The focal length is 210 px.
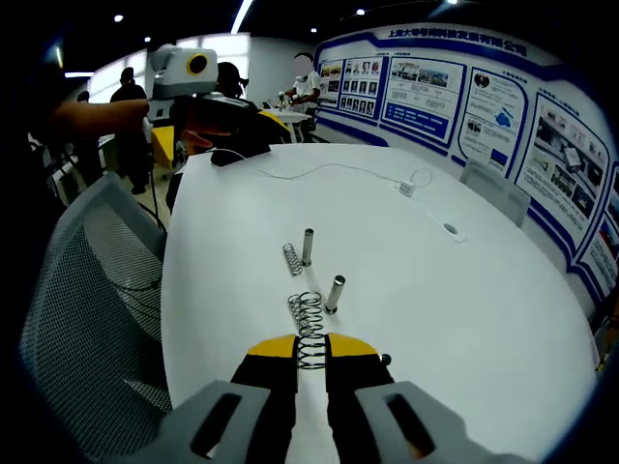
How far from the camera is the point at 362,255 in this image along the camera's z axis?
1.053 ft

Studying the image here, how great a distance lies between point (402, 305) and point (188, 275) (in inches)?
11.95

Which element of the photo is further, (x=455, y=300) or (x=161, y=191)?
(x=161, y=191)

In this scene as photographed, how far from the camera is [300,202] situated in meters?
0.429

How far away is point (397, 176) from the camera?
2.151 feet

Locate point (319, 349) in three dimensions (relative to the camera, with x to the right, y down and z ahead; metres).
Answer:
(0.007, 0.118, 0.195)

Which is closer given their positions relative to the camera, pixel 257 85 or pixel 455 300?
pixel 455 300

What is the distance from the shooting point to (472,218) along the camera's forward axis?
507 millimetres

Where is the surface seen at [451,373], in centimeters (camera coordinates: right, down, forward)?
(17.2, 16.7, 16.7)

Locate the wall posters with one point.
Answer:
(494, 101)

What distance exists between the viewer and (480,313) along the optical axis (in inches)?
9.36

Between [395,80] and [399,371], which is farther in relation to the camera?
[395,80]

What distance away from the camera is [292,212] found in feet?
1.304

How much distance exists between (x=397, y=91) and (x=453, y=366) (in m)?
3.005

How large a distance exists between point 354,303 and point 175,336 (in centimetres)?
22.6

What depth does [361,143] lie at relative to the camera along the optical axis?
3092 mm

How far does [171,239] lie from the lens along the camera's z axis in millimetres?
298

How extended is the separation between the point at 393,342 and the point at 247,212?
1.097 ft
